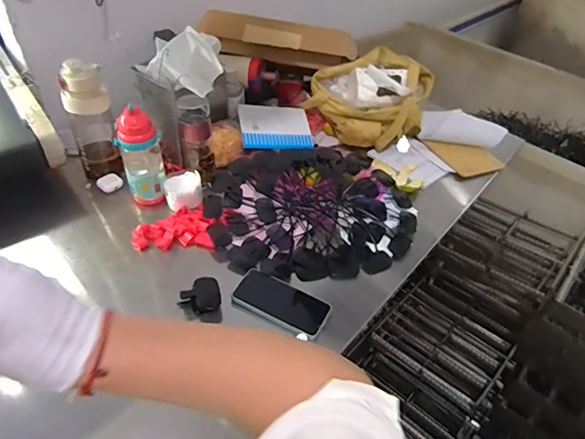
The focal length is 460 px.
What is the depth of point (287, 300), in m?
0.77
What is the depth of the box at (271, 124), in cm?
106.9
